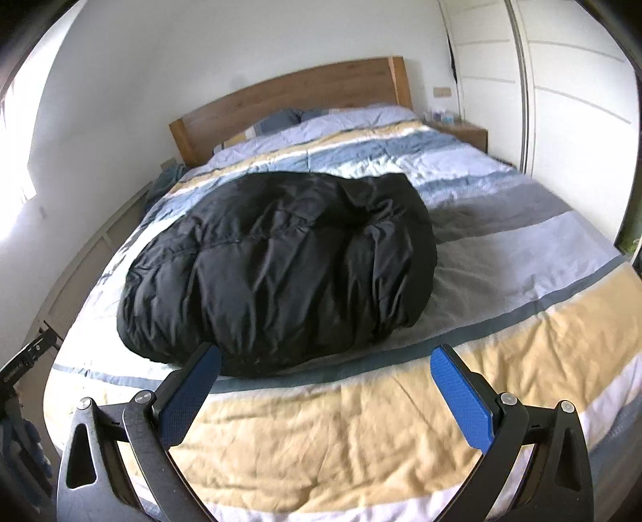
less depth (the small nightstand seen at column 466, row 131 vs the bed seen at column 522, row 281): The bed.
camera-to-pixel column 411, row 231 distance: 11.7 inches.
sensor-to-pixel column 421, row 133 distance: 40.8 inches.
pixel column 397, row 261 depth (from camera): 10.6 inches.
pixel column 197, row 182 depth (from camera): 51.2 inches.
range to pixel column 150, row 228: 37.6 inches.
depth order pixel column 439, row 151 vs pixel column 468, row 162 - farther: Pixel column 439, row 151.
